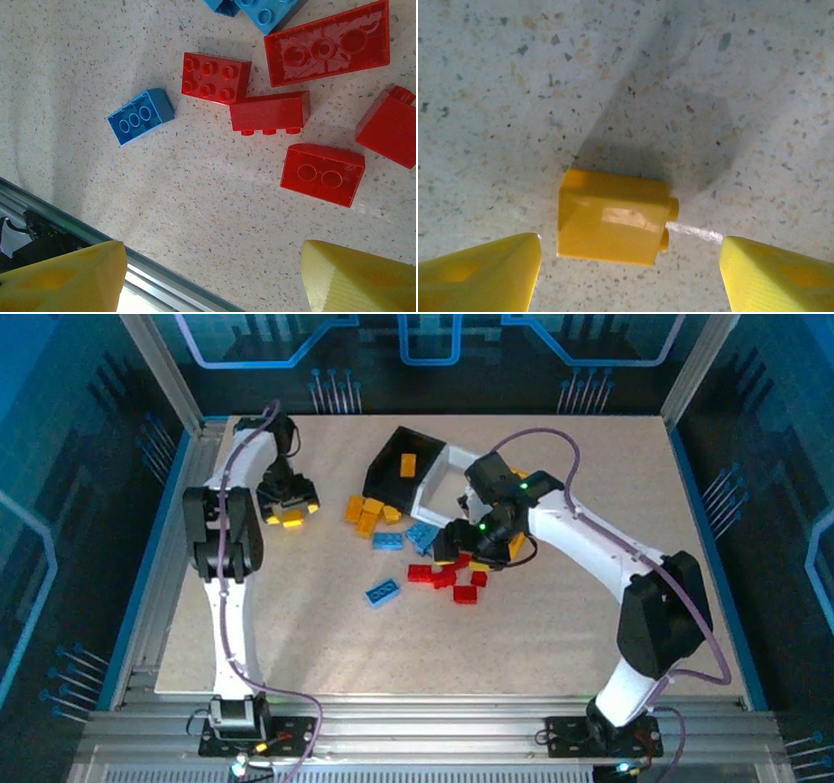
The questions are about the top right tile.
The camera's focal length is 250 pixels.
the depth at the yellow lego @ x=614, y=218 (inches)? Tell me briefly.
Somewhere near 4 inches.
